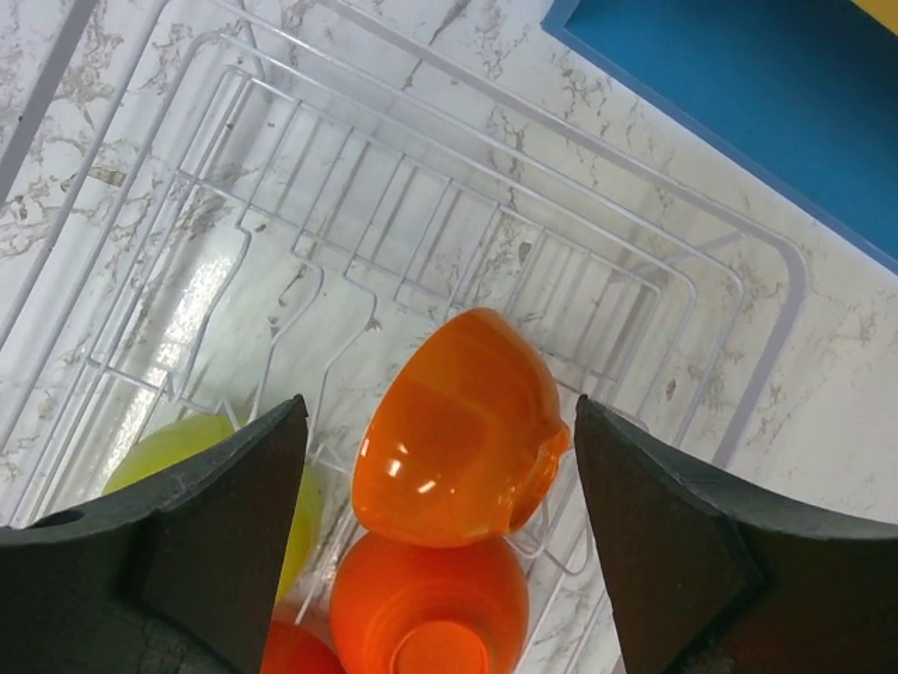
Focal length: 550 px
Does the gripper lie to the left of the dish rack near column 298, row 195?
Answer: no
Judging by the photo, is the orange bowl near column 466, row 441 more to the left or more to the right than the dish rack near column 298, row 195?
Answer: right
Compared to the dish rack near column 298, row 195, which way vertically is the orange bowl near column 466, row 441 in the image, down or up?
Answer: down
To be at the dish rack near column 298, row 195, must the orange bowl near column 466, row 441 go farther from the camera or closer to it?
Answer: farther
